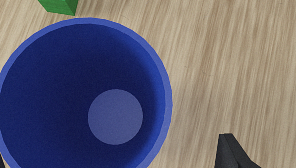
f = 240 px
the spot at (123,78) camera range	17.3 cm
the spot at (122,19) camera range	22.6 cm
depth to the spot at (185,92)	21.2 cm
